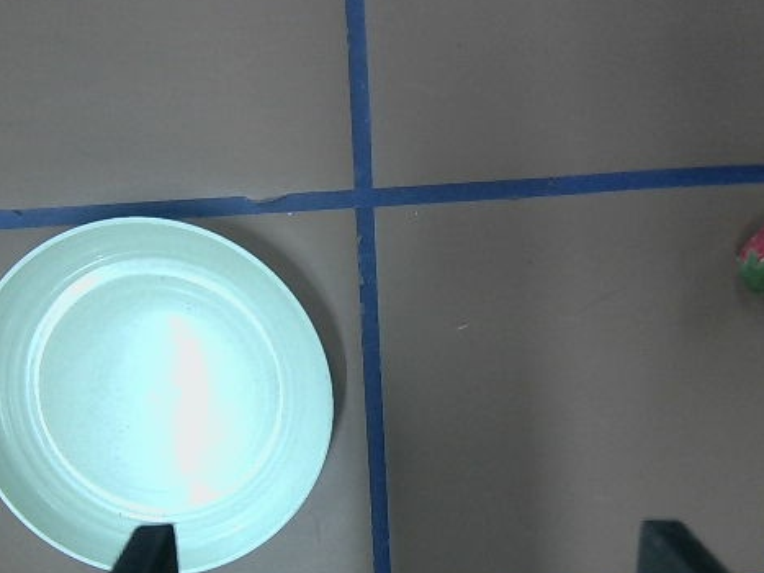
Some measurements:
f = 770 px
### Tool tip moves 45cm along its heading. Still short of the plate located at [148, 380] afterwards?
no

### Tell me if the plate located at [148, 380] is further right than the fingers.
no

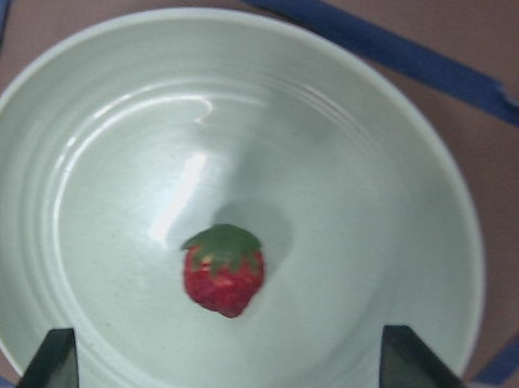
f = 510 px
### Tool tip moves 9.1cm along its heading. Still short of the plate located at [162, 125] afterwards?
no

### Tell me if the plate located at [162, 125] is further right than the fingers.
no

